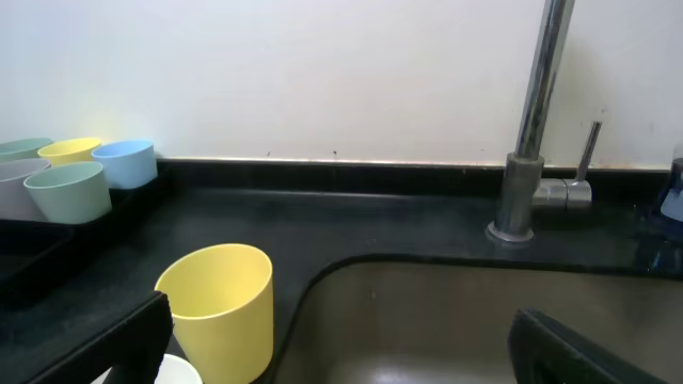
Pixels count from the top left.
How far away from the viewer does the yellow cup at [218, 304] sit? Tell me briefly.
=> The depth is 0.277 meters.
How far does the point at [255, 17] lie from the point of view of this shot? Tell me briefly.
=> 0.438 meters.
How far from the camera would you say the point at [218, 333] is? Tell me briefly.
=> Somewhere near 0.213 meters.
Tell me whether the point at [497, 220] is closer to the camera than the white wall at [321, 74]. Reply YES or NO.
=> YES.
What's the distance from my viewpoint to the point at [321, 53]? Tell me briefly.
=> Maybe 0.447 meters.
Is the point at [288, 228] less than 1 meter out from the lens? Reply YES or NO.
=> YES.
Tell me the distance from the camera to the point at [495, 326]. Tell me briefly.
=> 0.367 meters.
is the camera less than 0.29 meters away from the point at [283, 240]
Reply YES or NO.
=> NO.
